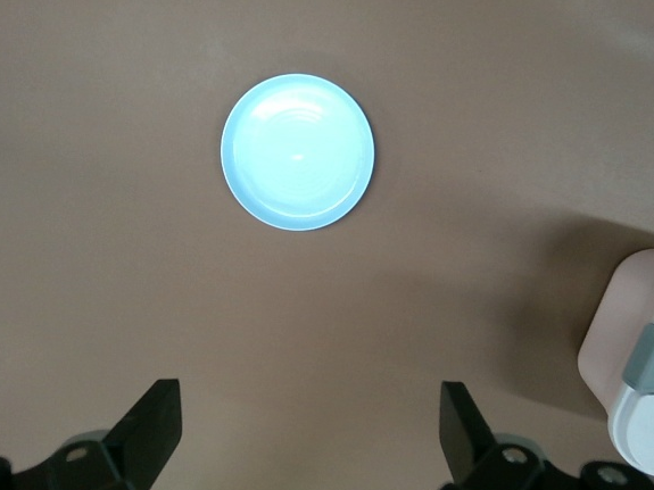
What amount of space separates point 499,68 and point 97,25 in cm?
48.6

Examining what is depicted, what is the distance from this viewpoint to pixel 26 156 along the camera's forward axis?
57.7 centimetres

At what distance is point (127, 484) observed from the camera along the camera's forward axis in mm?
91

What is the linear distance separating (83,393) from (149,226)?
0.906 feet

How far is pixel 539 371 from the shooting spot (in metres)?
0.58

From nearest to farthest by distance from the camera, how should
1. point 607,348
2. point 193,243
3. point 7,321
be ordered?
point 607,348
point 193,243
point 7,321

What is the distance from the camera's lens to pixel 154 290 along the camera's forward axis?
23.74 inches

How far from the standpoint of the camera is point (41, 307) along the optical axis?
62.3 centimetres

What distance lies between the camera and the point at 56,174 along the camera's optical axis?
579 mm

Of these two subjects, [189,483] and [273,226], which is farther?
[189,483]

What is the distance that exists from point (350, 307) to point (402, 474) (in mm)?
264

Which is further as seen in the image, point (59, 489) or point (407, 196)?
point (407, 196)

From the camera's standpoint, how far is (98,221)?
588 mm

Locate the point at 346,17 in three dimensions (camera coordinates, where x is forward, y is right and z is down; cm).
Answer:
(50.9, 2.3, -26.6)

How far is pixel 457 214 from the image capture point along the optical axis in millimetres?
547

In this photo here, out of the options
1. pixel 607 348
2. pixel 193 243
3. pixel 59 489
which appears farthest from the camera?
pixel 193 243

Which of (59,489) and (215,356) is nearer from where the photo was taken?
(59,489)

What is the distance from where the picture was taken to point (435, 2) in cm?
49.7

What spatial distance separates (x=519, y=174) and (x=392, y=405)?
34.9cm

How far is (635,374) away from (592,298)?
0.16 meters

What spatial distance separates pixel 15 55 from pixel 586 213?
735 mm

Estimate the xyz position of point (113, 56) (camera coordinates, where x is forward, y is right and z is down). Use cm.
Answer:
(54.1, -26.3, -23.2)

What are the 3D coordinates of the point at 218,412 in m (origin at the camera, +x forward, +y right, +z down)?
(0.635, -0.154, 0.239)
